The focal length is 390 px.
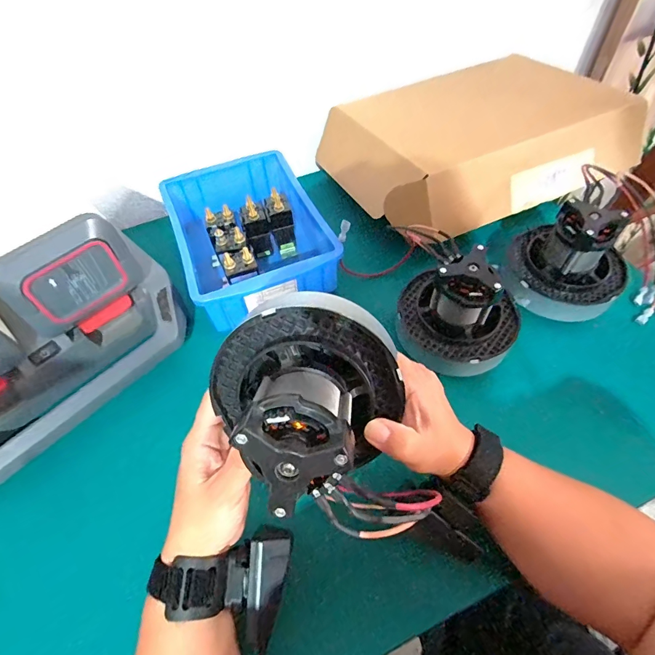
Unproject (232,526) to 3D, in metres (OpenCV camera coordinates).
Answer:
(-0.064, 0.134, 0.259)

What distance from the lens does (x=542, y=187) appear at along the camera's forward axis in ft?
1.652

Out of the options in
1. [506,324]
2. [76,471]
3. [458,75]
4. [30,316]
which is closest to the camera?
[30,316]

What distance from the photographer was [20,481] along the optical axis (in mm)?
426

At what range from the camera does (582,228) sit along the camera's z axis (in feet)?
1.315

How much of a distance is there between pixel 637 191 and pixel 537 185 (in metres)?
0.111

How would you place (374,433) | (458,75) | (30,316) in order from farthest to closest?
(458,75) > (30,316) > (374,433)

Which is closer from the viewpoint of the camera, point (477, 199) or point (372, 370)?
point (372, 370)

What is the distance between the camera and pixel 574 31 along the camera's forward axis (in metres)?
0.681

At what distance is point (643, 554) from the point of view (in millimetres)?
266

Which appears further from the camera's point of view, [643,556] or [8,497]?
[8,497]

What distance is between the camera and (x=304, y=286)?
0.462 m

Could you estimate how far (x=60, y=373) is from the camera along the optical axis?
39.3 centimetres

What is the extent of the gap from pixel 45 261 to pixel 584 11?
903 millimetres

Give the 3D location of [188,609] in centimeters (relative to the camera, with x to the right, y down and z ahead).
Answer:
(-9.0, 18.2, 24.9)

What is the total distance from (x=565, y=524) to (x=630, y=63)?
3.042 feet

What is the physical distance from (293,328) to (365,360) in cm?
5.0

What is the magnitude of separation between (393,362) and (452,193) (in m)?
0.312

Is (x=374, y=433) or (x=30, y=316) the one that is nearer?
(x=374, y=433)

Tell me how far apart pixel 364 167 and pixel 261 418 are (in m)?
0.434

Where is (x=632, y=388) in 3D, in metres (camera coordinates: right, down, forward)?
(0.319, 0.064, 0.403)

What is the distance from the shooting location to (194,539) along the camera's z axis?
25.8 centimetres

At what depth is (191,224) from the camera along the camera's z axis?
1.850ft
